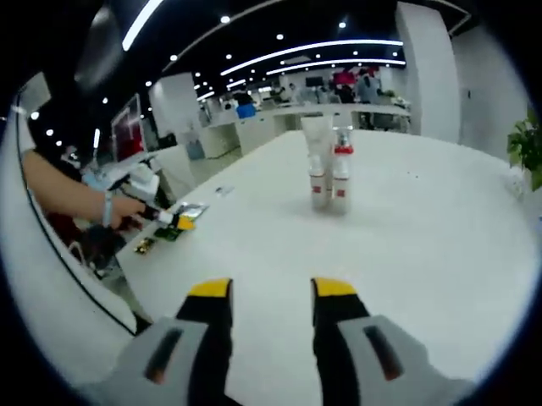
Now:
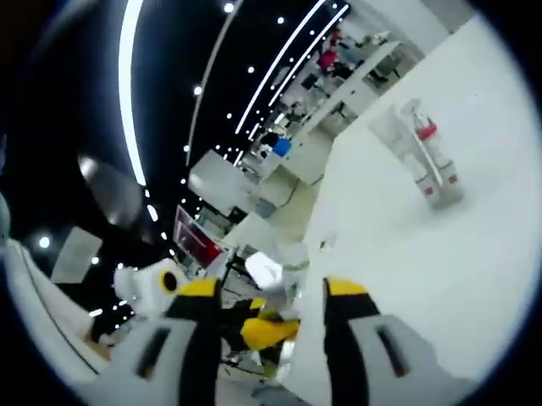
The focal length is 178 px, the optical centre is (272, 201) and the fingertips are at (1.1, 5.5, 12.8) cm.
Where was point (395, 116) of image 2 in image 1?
[326, 125]
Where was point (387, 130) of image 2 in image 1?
[313, 132]
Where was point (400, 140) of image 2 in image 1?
[318, 143]
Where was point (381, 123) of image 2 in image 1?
[314, 123]
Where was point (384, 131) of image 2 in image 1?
[310, 131]
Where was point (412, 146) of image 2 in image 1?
[324, 152]
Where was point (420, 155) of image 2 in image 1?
[325, 161]
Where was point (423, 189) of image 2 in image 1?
[313, 185]
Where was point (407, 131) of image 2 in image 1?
[327, 139]
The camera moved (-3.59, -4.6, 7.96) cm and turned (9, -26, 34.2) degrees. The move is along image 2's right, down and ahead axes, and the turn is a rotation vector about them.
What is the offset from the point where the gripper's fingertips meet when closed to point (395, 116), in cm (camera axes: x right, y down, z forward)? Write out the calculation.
In image 1: (326, 125)
Lens distortion: too large to triangulate
Depth ≈ 18.2 cm
Right of the camera ≈ 17.1 cm
Down from the camera ≈ -11.9 cm
Offset = (right, down, depth) − fingertips = (17.1, -11.9, 18.2) − (1.1, 5.5, 12.8) = (16.0, -17.4, 5.4) cm
Would closing now pinch that exact spot? no
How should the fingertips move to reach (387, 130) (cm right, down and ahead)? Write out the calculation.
In image 1: (313, 132)
Lens distortion: too large to triangulate
Depth ≈ 19.7 cm
Right of the camera ≈ 16.2 cm
Down from the camera ≈ -10.0 cm
Offset = (right, down, depth) − fingertips = (16.2, -10.0, 19.7) − (1.1, 5.5, 12.8) = (15.1, -15.5, 6.9) cm
Would closing now pinch that exact spot? no
